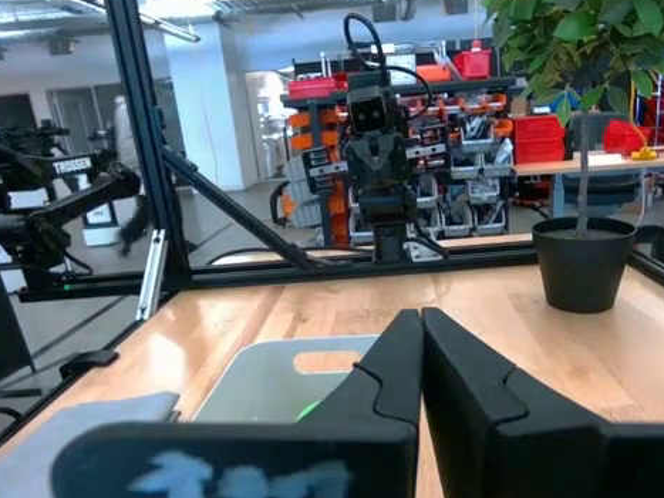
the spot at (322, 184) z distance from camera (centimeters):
61
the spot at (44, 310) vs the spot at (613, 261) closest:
spot at (613, 261)
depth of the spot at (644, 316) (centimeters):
50
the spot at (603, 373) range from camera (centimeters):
41
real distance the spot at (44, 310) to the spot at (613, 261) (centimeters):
357
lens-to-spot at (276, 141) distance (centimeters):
531
